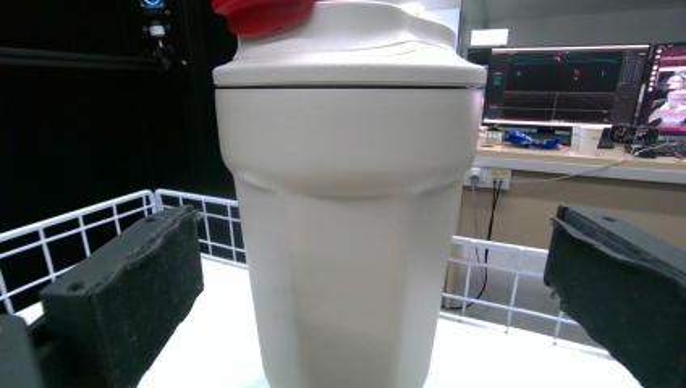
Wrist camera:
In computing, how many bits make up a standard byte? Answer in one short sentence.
A standard byte is made up of eight bits.
I need to know which is nearer the camera, the cream tumbler at (348, 235) or the point at (583, 199). Answer in JSON.
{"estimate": "cream tumbler at (348, 235)"}
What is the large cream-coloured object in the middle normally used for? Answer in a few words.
Holding drinks
How long would a straight line from the cream tumbler at (348, 235) to the point at (384, 175) be? Report lengths in metres. Answer in JSON.
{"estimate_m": 0.021}
the depth at the point at (350, 269)? Report lengths in metres. Answer in JSON.
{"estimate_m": 0.107}
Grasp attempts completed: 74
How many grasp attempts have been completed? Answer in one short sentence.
74 grasp attempts have been completed.
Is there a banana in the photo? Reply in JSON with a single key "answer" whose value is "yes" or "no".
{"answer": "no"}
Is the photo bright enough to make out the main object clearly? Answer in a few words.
Yes, it's well lit
